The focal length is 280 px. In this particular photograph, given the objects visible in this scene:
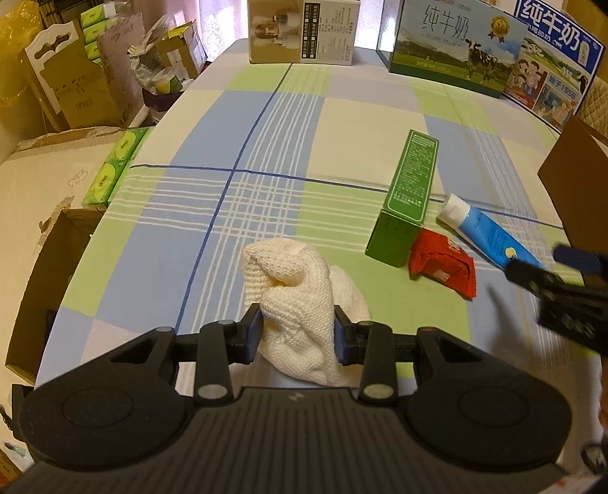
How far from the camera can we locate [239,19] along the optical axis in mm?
1046

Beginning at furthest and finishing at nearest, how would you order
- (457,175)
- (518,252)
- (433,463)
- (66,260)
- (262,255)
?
1. (66,260)
2. (457,175)
3. (518,252)
4. (262,255)
5. (433,463)

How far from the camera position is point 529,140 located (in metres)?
0.353

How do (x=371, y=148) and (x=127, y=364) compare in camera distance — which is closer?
(x=127, y=364)

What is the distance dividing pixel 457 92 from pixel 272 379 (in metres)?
0.535

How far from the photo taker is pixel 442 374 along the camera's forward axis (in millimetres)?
62

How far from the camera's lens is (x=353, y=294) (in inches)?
5.83

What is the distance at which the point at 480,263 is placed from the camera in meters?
0.216

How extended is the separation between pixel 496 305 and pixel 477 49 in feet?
1.520

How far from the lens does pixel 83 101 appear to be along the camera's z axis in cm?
68.4

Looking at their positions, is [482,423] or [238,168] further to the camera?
[238,168]

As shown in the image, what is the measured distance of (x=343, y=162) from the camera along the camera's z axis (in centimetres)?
27.6

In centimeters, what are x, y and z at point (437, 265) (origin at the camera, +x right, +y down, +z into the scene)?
(10.4, 1.7, 19.3)

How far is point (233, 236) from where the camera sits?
0.731 ft

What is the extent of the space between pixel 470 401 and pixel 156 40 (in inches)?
42.91

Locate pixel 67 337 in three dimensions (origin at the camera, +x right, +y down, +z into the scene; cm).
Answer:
(-18.3, 7.6, 16.1)

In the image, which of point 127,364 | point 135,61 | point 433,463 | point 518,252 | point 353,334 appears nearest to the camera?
point 433,463

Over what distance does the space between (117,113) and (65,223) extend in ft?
1.803

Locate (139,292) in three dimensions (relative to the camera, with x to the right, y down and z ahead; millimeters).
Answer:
(-120, 38, 190)

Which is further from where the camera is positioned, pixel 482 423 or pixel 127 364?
pixel 127 364

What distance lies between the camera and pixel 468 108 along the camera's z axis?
1.241ft

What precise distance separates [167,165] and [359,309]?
9.47 inches

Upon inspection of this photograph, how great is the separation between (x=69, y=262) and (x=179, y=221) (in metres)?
0.413
